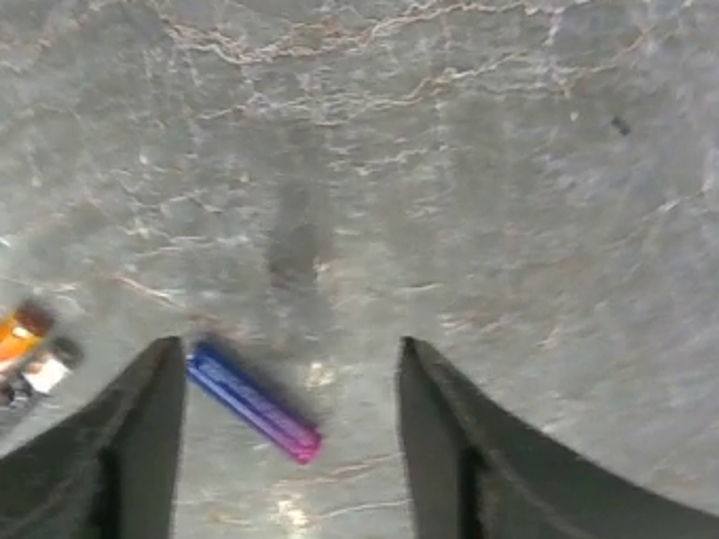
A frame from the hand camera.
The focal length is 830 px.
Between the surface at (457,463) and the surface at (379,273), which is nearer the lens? The surface at (457,463).
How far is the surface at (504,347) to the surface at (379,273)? 4 cm.
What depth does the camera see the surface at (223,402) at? 22 cm.
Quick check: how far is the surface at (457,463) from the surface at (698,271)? 18 cm.
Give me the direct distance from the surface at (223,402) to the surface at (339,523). 5 cm.
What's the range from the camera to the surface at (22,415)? 21 cm.
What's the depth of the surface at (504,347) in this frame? 24 cm.
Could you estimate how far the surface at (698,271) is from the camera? 24 cm.
